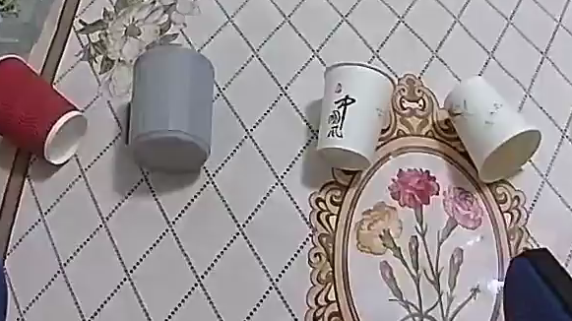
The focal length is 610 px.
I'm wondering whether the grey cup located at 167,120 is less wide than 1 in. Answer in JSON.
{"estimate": false}
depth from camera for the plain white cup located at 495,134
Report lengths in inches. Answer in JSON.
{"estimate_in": 20.5}
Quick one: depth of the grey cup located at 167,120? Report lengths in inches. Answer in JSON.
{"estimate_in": 21.5}
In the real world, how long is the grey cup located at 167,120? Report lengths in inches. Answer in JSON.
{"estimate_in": 4.8}
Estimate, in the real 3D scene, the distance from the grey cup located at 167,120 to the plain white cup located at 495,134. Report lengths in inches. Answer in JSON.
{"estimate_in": 11.8}
